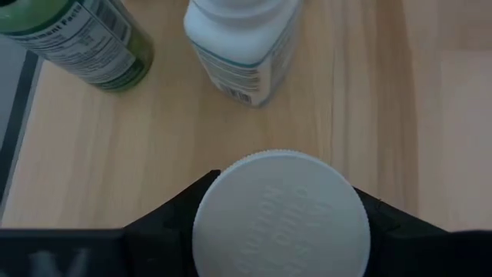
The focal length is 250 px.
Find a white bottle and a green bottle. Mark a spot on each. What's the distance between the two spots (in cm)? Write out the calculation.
White bottle: pixel (242, 46), depth ≈ 8.8 cm
Green bottle: pixel (77, 38), depth ≈ 10.8 cm
Difference in the image plane ≈ 7.4 cm
Depth difference = 10.8 - 8.8 = 2.0 cm
Total distance = sqrt(difference in the image plane^2 + depth difference^2) = sqrt(7.4^2 + 2.0^2) = 7.7 cm
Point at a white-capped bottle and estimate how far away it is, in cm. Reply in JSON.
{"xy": [280, 219], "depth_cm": 6.3}
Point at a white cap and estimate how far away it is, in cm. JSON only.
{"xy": [230, 185], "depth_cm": 6.3}
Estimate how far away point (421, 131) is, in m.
0.180
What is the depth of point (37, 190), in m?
0.153
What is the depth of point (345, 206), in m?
0.063
